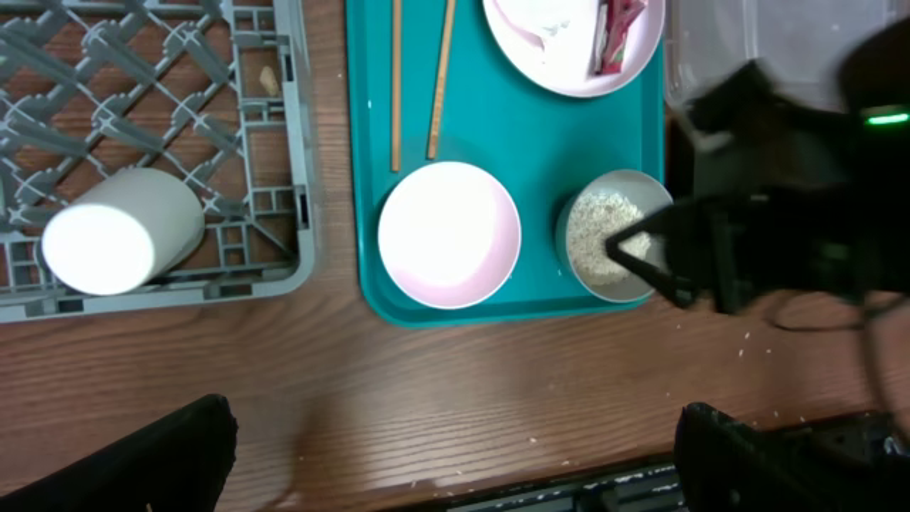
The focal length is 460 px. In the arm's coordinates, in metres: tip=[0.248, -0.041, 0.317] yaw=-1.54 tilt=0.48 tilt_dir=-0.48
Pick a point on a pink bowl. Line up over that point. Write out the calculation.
Pink bowl: at (450, 222)
Going straight down, the gripper lands at: (363, 282)
Error right in the image ≈ 0.074 m
Error up in the image ≈ 0.053 m
Image right, in the arm's axes = (cos(yaw), sin(yaw)) = (cos(-1.54), sin(-1.54)) = (0.031, -1.000)
Image up, in the arm's axes = (-sin(yaw), cos(yaw)) = (1.000, 0.031)
Move = error right * image right + error up * image up = 0.074 * (0.031, -1.000) + 0.053 * (1.000, 0.031) = (0.055, -0.072) m
Goal = tip + move = (0.248, -0.041) + (0.055, -0.072) = (0.303, -0.113) m
Length of the move = sqrt(0.055^2 + (-0.072)^2) = 0.091 m
Lined up before moving (within 0.02 m)? 0.091 >= 0.02, so no
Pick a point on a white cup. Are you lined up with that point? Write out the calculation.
White cup: at (128, 229)
Going straight down, the gripper lands at: (363, 282)
Error right in the image ≈ -0.140 m
Error up in the image ≈ 0.041 m
Image right, in the arm's axes = (cos(yaw), sin(yaw)) = (cos(-1.54), sin(-1.54)) = (0.031, -1.000)
Image up, in the arm's axes = (-sin(yaw), cos(yaw)) = (1.000, 0.031)
Move = error right * image right + error up * image up = -0.140 * (0.031, -1.000) + 0.041 * (1.000, 0.031) = (0.037, 0.141) m
Goal = tip + move = (0.248, -0.041) + (0.037, 0.141) = (0.285, 0.100) m
Length of the move = sqrt(0.037^2 + 0.141^2) = 0.146 m
Lined up (within 0.02 m)? 0.146 >= 0.02, so no
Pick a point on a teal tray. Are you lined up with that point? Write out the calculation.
Teal tray: at (548, 140)
Going straight down, the gripper lands at: (363, 282)
Error right in the image ≈ 0.173 m
Error up in the image ≈ 0.134 m
Image right, in the arm's axes = (cos(yaw), sin(yaw)) = (cos(-1.54), sin(-1.54)) = (0.031, -1.000)
Image up, in the arm's axes = (-sin(yaw), cos(yaw)) = (1.000, 0.031)
Move = error right * image right + error up * image up = 0.173 * (0.031, -1.000) + 0.134 * (1.000, 0.031) = (0.139, -0.169) m
Goal = tip + move = (0.248, -0.041) + (0.139, -0.169) = (0.387, -0.210) m
Length of the move = sqrt(0.139^2 + (-0.169)^2) = 0.219 m
Lined up (within 0.02 m)? 0.219 >= 0.02, so no
